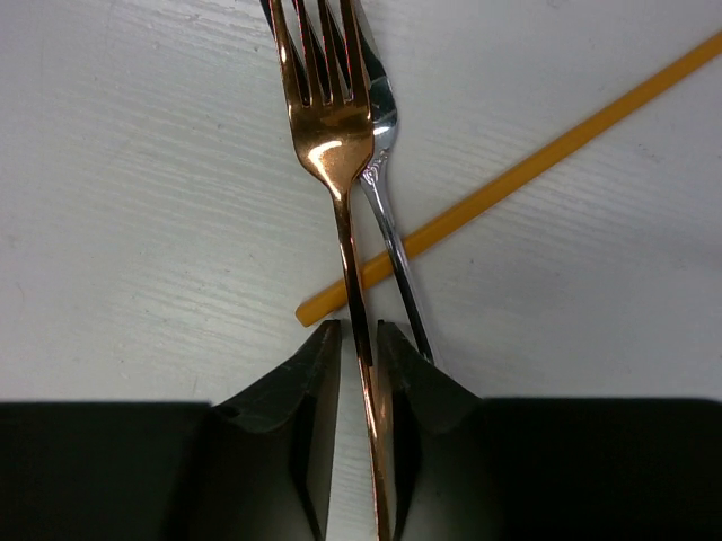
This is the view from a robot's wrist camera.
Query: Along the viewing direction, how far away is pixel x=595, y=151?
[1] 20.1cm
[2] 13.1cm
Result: [2] 13.1cm
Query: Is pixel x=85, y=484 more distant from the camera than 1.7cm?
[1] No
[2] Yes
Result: [2] Yes
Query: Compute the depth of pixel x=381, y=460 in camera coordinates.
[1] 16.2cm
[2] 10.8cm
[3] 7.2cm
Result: [1] 16.2cm
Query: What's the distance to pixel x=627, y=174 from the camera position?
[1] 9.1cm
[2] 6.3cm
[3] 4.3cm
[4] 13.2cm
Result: [4] 13.2cm
